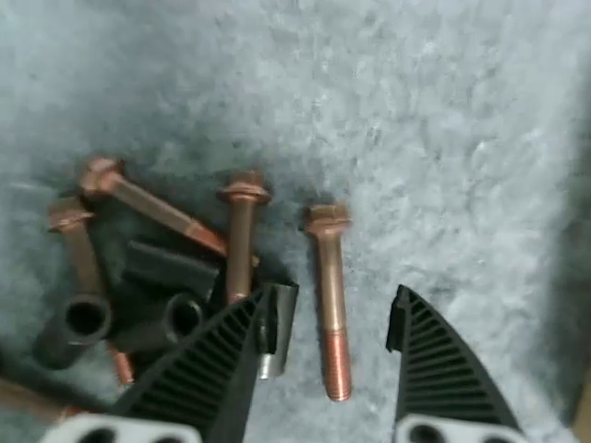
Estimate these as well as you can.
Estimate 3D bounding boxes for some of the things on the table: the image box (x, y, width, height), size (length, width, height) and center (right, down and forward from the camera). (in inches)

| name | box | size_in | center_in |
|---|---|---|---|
| black metal sleeve | [33, 294, 79, 75] | [1.3, 0.7, 1.0] | [-3.0, 1.6, 5.9] |

